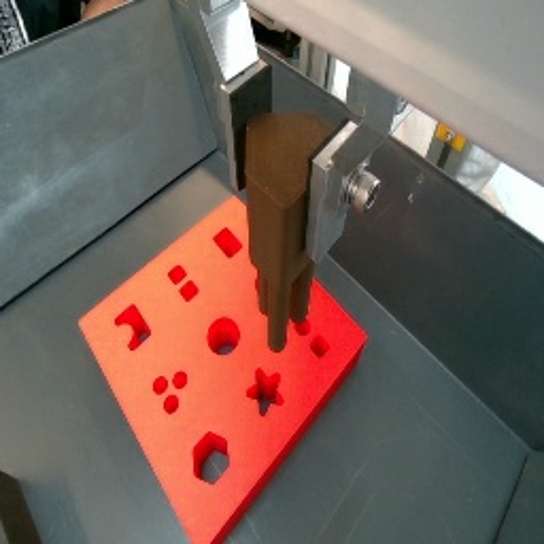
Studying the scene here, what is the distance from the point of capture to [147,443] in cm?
30.9

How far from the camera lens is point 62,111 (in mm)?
460

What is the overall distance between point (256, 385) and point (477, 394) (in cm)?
26.1

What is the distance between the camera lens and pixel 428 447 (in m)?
0.36

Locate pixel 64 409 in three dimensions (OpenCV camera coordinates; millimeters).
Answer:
(-228, 117, 372)

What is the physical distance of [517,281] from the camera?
12.11 inches

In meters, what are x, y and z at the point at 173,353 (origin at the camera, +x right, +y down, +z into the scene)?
(-0.098, 0.065, 0.351)

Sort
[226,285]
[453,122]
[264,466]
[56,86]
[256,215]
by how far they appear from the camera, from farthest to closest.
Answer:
[56,86]
[226,285]
[264,466]
[256,215]
[453,122]

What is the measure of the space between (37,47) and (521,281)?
60.8cm

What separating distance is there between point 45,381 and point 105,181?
0.729ft

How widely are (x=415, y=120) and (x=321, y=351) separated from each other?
0.43 meters

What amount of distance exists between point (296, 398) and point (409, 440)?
138 millimetres

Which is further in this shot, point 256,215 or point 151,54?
point 151,54

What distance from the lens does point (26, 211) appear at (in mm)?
440

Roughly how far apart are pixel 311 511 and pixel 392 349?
176 millimetres

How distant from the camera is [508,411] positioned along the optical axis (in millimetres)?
363

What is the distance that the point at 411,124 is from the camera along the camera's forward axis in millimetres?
616

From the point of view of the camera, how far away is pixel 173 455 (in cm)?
30.4

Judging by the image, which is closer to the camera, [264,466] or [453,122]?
[453,122]

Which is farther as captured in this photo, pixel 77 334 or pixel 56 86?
pixel 56 86

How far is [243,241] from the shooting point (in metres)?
0.42

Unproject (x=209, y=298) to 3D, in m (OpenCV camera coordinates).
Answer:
(-0.065, 0.023, 0.383)

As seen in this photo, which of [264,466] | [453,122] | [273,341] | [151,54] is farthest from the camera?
[151,54]
